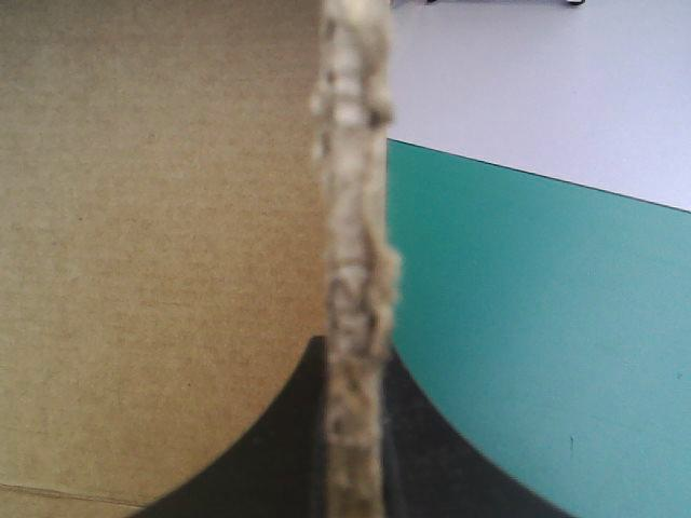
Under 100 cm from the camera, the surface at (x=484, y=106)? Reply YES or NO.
YES
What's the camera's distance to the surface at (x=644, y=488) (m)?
Roughly 0.349 m.
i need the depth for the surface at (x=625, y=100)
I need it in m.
About 0.538 m.
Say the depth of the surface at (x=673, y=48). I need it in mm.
It's 558 mm away.
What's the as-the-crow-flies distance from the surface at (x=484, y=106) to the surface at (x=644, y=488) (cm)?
About 39.7 cm apart.
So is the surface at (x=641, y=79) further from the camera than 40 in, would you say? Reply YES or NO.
NO
